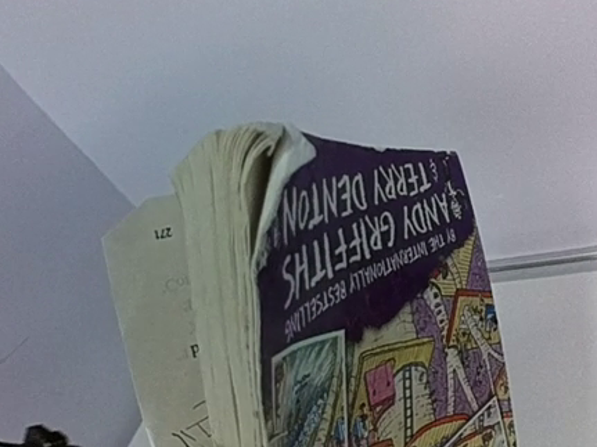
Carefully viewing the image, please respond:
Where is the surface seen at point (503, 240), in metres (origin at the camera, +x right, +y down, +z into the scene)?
(0.256, 0.020, 0.561)

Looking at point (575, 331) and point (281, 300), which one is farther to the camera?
point (575, 331)

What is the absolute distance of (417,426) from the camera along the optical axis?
12.9 centimetres

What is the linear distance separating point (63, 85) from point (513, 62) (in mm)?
637

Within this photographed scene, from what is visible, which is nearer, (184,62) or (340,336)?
(340,336)

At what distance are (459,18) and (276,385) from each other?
15.55 inches

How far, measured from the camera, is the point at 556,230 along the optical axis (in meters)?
0.51

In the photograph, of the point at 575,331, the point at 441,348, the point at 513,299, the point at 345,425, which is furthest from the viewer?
the point at 513,299

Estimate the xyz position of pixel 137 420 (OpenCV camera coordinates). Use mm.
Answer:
(-290, 360, 786)

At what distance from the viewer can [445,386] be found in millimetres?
145

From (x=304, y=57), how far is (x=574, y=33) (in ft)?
0.89

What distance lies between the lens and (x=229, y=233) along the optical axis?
91mm

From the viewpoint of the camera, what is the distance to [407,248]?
14.5 cm

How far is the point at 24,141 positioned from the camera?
28.17 inches

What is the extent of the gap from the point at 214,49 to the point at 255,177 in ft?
1.55

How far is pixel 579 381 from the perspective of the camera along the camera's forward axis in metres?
0.40

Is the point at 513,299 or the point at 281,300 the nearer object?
the point at 281,300

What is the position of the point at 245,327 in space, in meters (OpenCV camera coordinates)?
(-0.010, 0.020, 0.089)

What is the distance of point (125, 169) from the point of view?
2.574ft

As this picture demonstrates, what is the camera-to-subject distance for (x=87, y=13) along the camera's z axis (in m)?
0.54

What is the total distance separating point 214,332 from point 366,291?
0.05 m

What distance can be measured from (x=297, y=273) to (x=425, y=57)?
1.276ft

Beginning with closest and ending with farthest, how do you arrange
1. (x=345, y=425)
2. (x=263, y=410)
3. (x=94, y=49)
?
(x=263, y=410) → (x=345, y=425) → (x=94, y=49)
